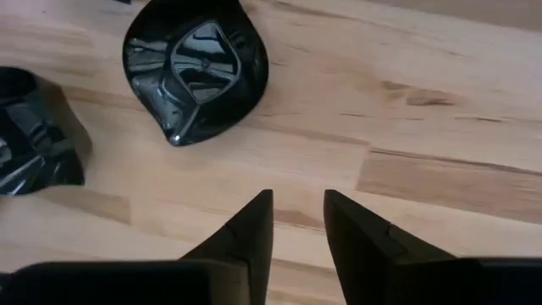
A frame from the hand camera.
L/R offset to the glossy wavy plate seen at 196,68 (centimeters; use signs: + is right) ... -6
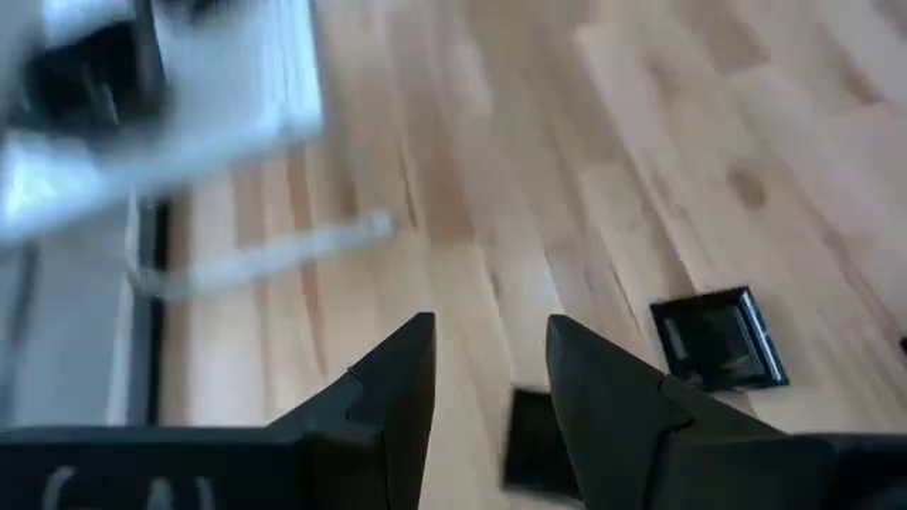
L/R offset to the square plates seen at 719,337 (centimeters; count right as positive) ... 15
